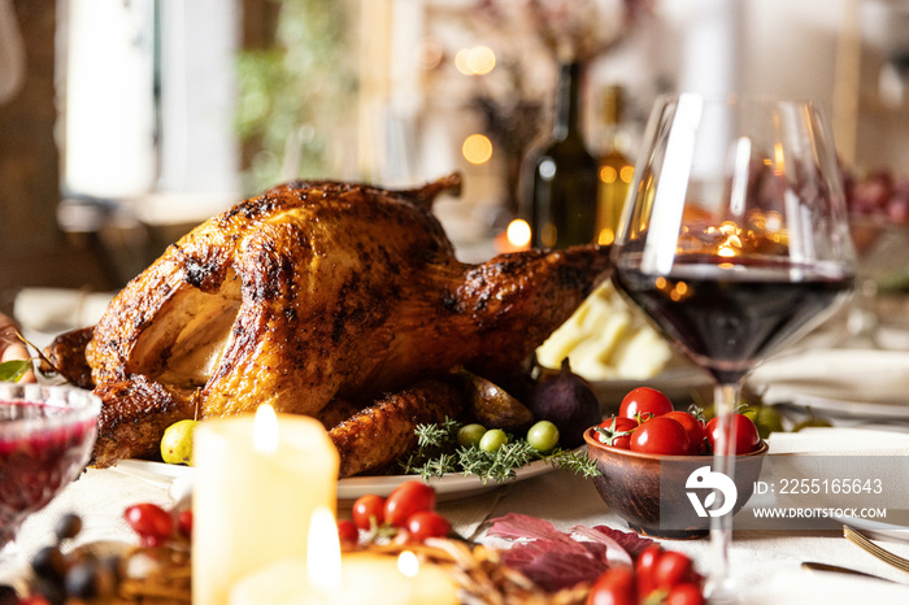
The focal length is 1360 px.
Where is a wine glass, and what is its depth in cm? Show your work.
Position in the image: (733, 246)
Edges: (717, 600), (740, 98)
Span in the image = sqrt((740 - 717)**2 + (600 - 98)**2) = 503 px
Real span ~ 23.1 cm
Depth = focal length * real span / span in the image = 1360 * 23.1 / 503 = 62.5 cm
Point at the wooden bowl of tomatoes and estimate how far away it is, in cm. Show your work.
Position in the image: (669, 466)
Edges: (587, 444), (753, 488)
Span in the image = sqrt((753 - 587)**2 + (488 - 444)**2) = 172 px
Real span ~ 9.1 cm
Depth = focal length * real span / span in the image = 1360 * 9.1 / 172 = 72.0 cm
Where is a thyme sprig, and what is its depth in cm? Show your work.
Position in the image: (482, 462)
Edges: (404, 457), (594, 465)
Span in the image = sqrt((594 - 404)**2 + (465 - 457)**2) = 190 px
Real span ~ 10.9 cm
Depth = focal length * real span / span in the image = 1360 * 10.9 / 190 = 78.0 cm
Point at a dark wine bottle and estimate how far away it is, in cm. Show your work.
Position in the image: (564, 175)
Edges: (560, 247), (570, 62)
Span in the image = sqrt((570 - 560)**2 + (247 - 62)**2) = 185 px
Real span ~ 22.5 cm
Depth = focal length * real span / span in the image = 1360 * 22.5 / 185 = 165.4 cm
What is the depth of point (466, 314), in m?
0.894
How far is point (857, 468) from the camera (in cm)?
77.0
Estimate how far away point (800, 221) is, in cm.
61.7
